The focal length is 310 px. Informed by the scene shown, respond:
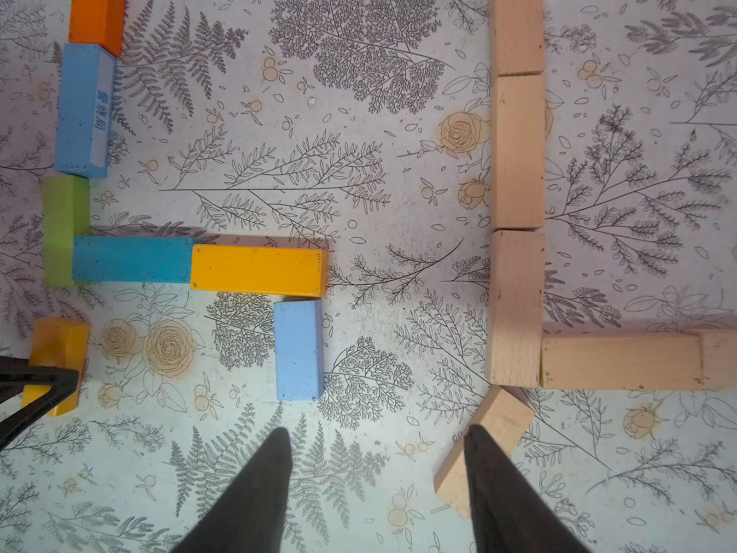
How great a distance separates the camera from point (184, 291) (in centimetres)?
23.3

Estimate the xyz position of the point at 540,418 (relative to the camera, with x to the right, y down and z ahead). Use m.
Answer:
(0.113, 0.087, 0.202)

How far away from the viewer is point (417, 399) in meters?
0.212

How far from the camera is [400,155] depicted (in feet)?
0.701

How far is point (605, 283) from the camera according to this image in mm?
198

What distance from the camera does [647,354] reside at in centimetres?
18.1

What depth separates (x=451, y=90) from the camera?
0.210m

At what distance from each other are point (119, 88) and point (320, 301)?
0.218 metres

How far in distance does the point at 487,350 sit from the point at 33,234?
34.7 centimetres

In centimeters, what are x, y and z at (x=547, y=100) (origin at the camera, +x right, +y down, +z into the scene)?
(12.0, -11.0, 20.2)

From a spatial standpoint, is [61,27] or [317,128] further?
[61,27]

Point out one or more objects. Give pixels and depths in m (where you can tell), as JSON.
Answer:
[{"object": "pale blue block", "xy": [298, 349], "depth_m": 0.207}, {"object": "column", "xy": [516, 191], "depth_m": 0.191}, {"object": "loose tan block", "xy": [490, 420]}]

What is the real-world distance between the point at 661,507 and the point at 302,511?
0.233m

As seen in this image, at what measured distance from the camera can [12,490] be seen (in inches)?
9.65

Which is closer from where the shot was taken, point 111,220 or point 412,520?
point 412,520

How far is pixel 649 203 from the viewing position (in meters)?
0.195

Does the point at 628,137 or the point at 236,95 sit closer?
the point at 628,137

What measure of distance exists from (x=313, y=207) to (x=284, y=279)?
53 mm
